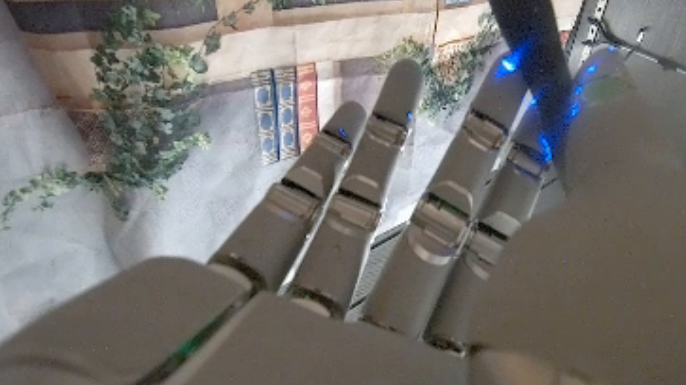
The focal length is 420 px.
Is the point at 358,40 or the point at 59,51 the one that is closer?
the point at 59,51

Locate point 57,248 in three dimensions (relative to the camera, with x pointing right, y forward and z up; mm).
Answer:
(-380, 645, -74)

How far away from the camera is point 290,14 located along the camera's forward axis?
601 millimetres

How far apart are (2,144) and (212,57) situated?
0.248 m

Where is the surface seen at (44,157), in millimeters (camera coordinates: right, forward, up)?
(-357, 588, 36)

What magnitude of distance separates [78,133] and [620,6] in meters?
2.139

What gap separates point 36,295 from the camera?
0.656m

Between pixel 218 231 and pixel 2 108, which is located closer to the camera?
pixel 2 108

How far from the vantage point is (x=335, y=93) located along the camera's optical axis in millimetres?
691

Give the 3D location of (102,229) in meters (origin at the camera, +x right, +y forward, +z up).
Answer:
(-0.334, 0.666, -0.052)

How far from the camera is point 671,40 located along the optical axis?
1.637m

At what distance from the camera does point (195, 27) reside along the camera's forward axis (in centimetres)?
54.5

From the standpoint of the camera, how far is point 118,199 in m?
0.629

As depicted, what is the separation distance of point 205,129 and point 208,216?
14.3cm

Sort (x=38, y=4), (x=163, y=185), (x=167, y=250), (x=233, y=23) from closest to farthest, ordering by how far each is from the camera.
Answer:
(x=38, y=4) → (x=233, y=23) → (x=163, y=185) → (x=167, y=250)

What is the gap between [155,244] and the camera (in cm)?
67.6

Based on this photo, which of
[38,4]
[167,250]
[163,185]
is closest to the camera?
[38,4]

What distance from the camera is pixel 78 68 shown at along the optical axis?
1.748ft

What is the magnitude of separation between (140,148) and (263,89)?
0.563ft

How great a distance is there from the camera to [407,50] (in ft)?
2.332

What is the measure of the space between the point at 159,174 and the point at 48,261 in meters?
0.193

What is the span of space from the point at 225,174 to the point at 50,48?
23.9 centimetres

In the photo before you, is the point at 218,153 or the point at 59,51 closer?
the point at 59,51
